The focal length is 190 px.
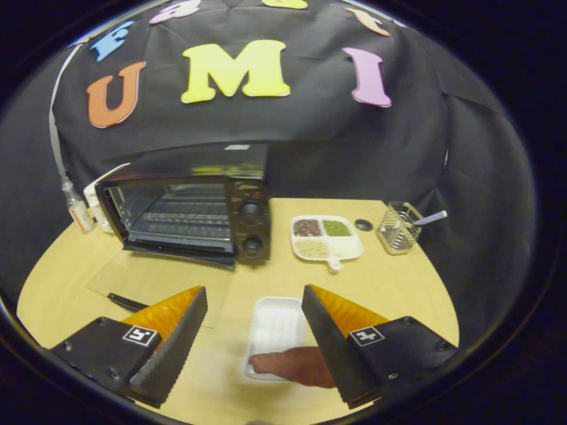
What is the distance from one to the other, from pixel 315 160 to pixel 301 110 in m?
0.198

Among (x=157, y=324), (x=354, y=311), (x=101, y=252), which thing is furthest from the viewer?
(x=101, y=252)

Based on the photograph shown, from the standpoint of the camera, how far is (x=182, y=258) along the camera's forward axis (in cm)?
34.7

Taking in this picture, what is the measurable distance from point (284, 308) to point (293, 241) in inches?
6.66

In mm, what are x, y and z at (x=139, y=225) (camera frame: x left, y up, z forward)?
(325, -32, 341)

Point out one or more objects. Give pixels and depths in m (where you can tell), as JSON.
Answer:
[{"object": "black toaster oven", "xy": [188, 203], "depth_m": 0.445}, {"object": "reddish-brown meat slice", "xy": [295, 364]}]

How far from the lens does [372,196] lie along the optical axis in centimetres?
71.6

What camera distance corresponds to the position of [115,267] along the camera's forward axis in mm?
274

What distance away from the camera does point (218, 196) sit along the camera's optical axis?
47.7 centimetres

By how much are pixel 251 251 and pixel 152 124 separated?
0.602m

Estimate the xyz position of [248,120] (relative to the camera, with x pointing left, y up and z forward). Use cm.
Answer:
(9.9, 33.5, 52.7)

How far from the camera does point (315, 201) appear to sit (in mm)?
583

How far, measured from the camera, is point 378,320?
8.3 centimetres

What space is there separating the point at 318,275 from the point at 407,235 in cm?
23.8

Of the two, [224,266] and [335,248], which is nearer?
[224,266]

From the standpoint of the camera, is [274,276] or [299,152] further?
[299,152]

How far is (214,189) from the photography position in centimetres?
49.5

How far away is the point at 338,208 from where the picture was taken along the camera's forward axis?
1.801 ft
